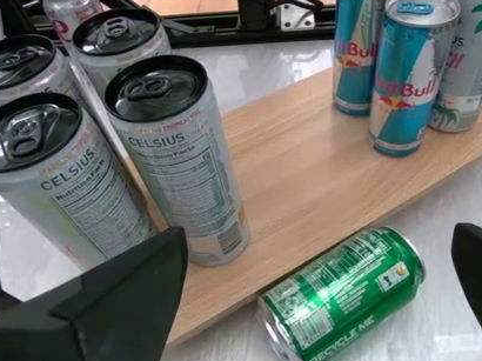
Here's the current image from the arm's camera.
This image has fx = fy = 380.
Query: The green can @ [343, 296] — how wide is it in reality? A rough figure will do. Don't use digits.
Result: Six centimetres.
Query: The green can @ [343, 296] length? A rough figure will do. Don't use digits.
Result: Twelve centimetres.
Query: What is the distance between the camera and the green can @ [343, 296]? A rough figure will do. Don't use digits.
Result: Twenty-six centimetres.
